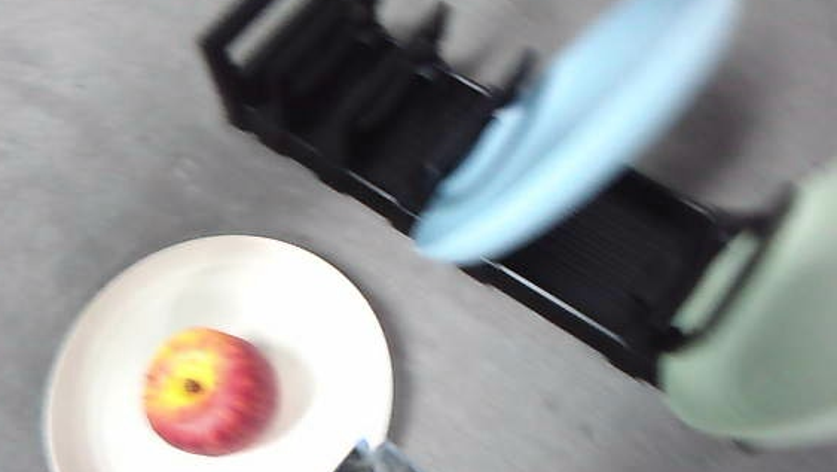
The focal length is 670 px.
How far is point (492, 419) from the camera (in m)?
0.40
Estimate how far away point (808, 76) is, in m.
0.46
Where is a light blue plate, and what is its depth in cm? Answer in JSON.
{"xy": [544, 167], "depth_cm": 26.8}
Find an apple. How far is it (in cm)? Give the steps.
Position in the image: (210, 390)
Edge pixels: (147, 370), (271, 416)
Size in the image = √((271 − 147)² + (416 − 370)²) = 132 px
Physical size ≈ 6.9 cm
Distance = focal length × physical size / size in the image = 670 × 6.9 / 132 = 35.0 cm
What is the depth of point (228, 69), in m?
0.42
